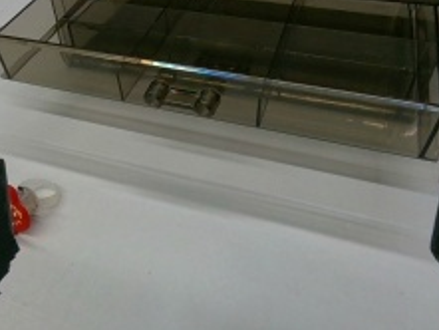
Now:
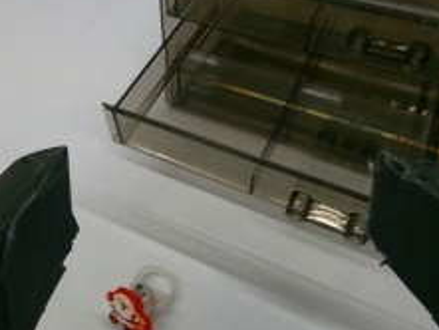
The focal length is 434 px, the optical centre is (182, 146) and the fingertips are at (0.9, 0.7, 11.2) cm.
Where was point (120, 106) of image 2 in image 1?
[1, 33]
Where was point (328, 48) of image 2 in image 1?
out of view
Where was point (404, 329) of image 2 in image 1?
[270, 203]
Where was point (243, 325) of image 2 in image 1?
[121, 216]
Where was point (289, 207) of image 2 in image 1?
[146, 93]
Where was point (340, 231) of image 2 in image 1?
[191, 107]
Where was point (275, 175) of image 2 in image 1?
[138, 75]
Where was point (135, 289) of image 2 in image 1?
[16, 190]
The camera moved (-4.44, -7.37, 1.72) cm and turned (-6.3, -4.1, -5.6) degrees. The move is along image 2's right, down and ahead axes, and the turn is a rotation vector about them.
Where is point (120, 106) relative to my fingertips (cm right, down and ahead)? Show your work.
Same point in image 1: (1, 33)
Lens distortion: small
Corrected for the turn = (1, 33) rotated by (6.3, 4.1, 5.6) degrees = (45, -32)
Disparity in y = -32 - 106 = -138 px
Pixels from centre = -32 - 146 = -178 px
Depth = (focal length * move down - pixels from centre * move ahead) / disparity = (434 * (-7.37) - (-178) * 1.72) / (-138) = (-3198.58 - (-306.16)) / (-138) = -2892.42 / (-138) = 21.0 cm
Right of the camera = (x - centre x) * depth / focal length = (120 - 182) * 21.0 / 434 = -3.0 cm
Down from the camera = (y - centre y) * depth / focal length = (106 - 146) * 21.0 / 434 = -1.9 cm
From the fingertips = (right, down, depth) - fingertips = (-3.0, -1.9, 21.0) - (0.9, 0.7, 11.2) = (-3.9, -2.6, 9.8) cm
Between the fingers? no
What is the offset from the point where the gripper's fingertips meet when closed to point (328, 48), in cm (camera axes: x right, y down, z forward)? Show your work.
Same point in image 1: out of view, so can't triangulate
Depth by eye ≈ 20.9 cm
Right of the camera = (x - centre x) * depth / focal length = (328 - 182) * 20.9 / 434 = 7.0 cm
Down from the camera = (y - centre y) * depth / focal length = (48 - 146) * 20.9 / 434 = -4.7 cm
From the fingertips = (right, down, depth) - fingertips = (7.0, -4.7, 20.9) - (0.9, 0.7, 11.2) = (6.1, -5.4, 9.7) cm
Between the fingers? no
